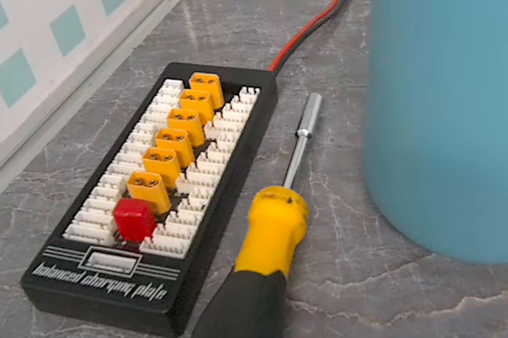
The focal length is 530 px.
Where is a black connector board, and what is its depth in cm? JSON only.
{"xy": [131, 285], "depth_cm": 20.3}
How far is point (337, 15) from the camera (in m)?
0.376
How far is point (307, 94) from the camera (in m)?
0.312
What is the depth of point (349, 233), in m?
0.239
